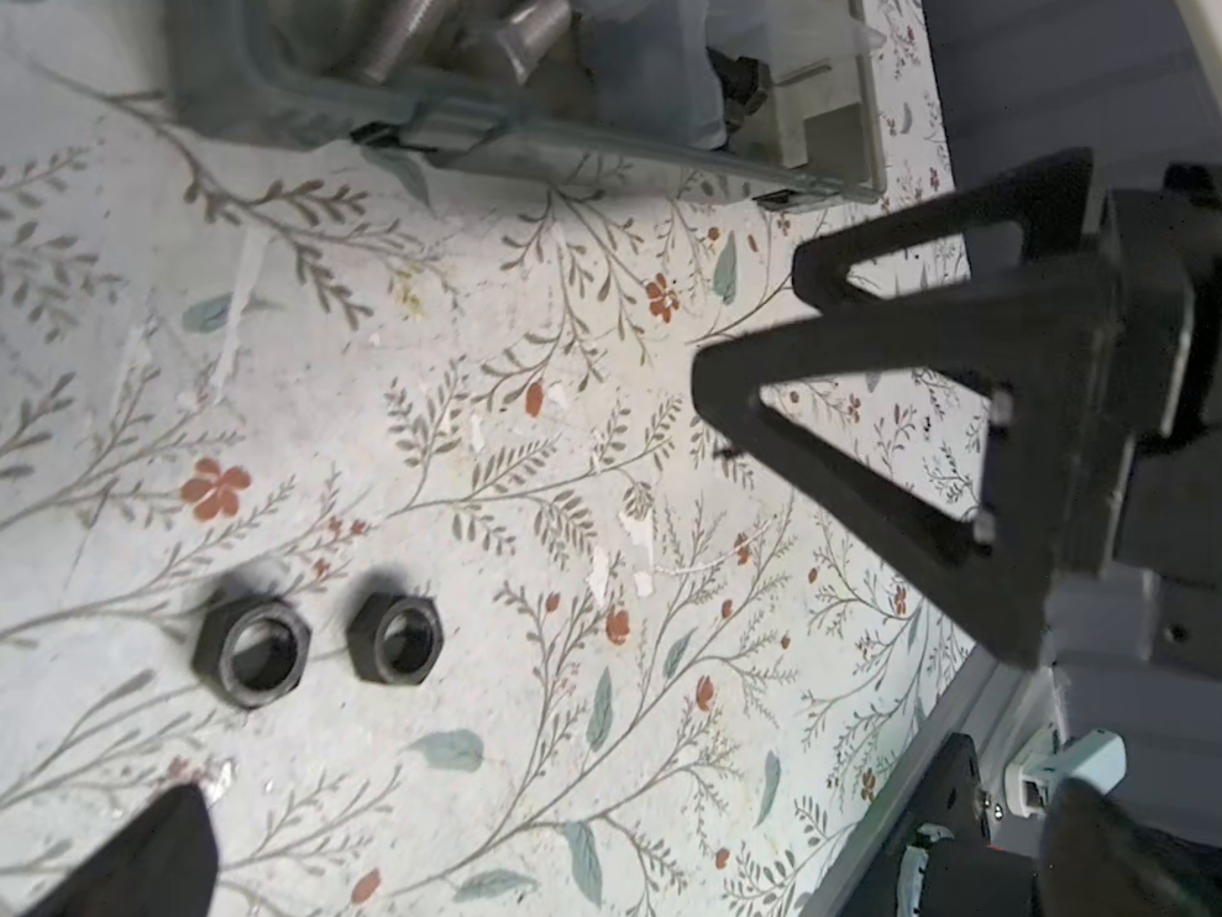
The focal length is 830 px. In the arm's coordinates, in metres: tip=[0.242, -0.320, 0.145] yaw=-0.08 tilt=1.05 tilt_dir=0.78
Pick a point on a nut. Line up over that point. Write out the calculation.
Nut: pixel (250, 639)
Spot straight below the gripper: (156, 722)
Offset right in the picture ≈ 0.014 m
Offset up in the picture ≈ 0.015 m
Picture right, in the arm's axes = (cos(yaw), sin(yaw)) = (cos(-0.08), sin(-0.08)) = (0.997, -0.080)
Picture up, in the arm's axes = (-sin(yaw), cos(yaw)) = (0.080, 0.997)
Move = offset right · picture right + offset up · picture up = 0.014 · (0.997, -0.080) + 0.015 · (0.080, 0.997) = (0.015, 0.014) m
Goal = tip + move = (0.242, -0.320) + (0.015, 0.014) = (0.257, -0.306) m
Length of the move = √(0.015² + 0.014²) = 0.021 m
Lined up before the move (within 0.02 m)? 0.021 ≥ 0.02, so no
